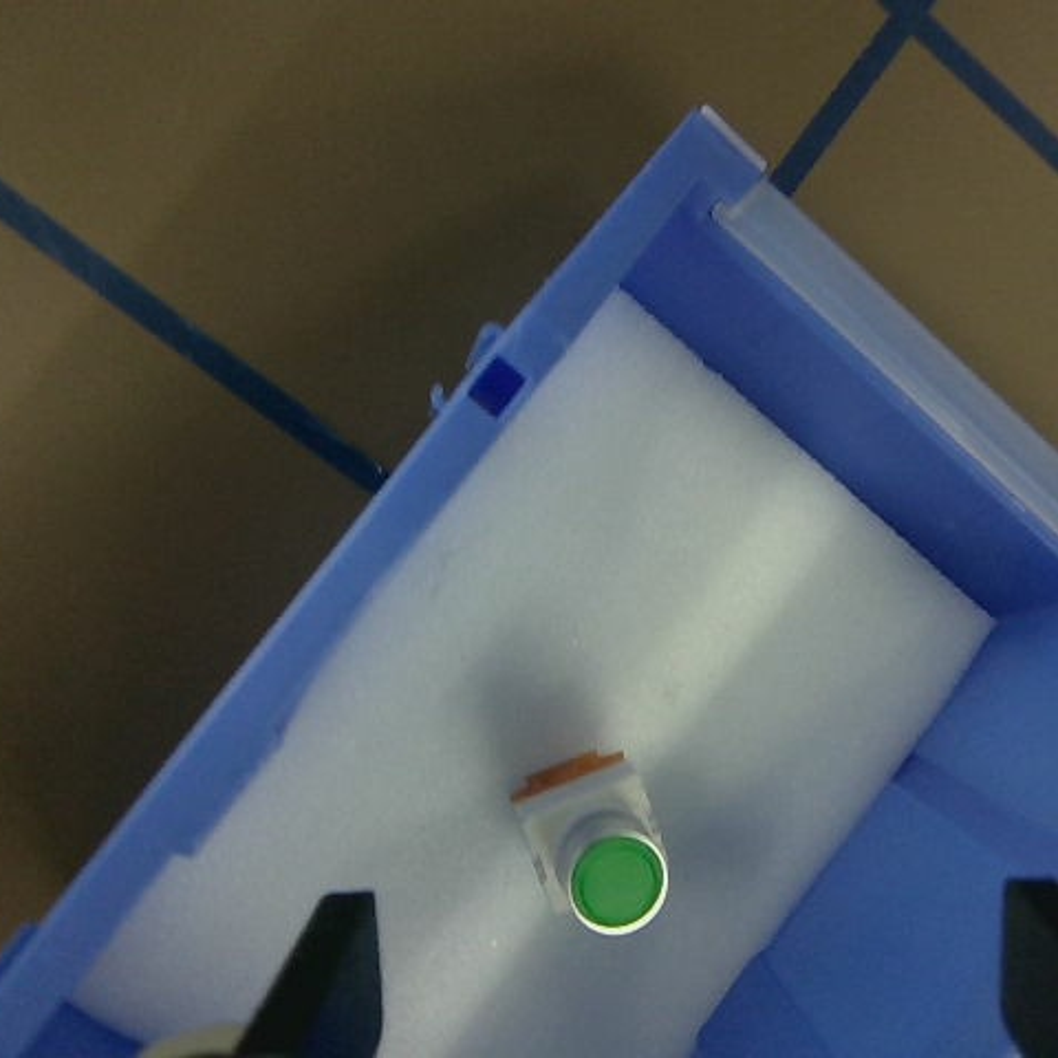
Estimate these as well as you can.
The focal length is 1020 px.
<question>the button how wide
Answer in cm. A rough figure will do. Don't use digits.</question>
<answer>Three centimetres.</answer>
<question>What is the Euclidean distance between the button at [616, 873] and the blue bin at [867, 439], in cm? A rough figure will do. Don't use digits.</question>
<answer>Sixteen centimetres.</answer>
